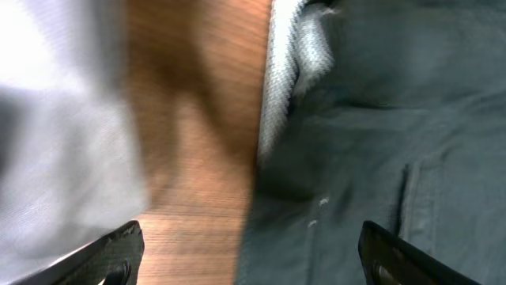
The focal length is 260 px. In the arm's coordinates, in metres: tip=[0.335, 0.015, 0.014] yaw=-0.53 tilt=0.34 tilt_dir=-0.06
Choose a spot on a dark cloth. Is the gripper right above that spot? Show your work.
Dark cloth: at (389, 157)
Where the gripper would land: (232, 195)
Gap right in the image ≈ 0.096 m
Gap up in the image ≈ 0.008 m
Image right, in the arm's axes = (cos(yaw), sin(yaw)) = (cos(-0.53), sin(-0.53)) = (0.863, -0.506)
Image up, in the arm's axes = (-sin(yaw), cos(yaw)) = (0.506, 0.863)
Move = gap right × image right + gap up × image up = 0.096 × (0.863, -0.506) + 0.008 × (0.506, 0.863) = (0.087, -0.042) m
New position = tip + move = (0.335, 0.015) + (0.087, -0.042) = (0.422, -0.027) m
Distance to move = √(0.087² + (-0.042)²) = 0.097 m
Lined up (within 0.02 m)? 0.097 ≥ 0.02, so no
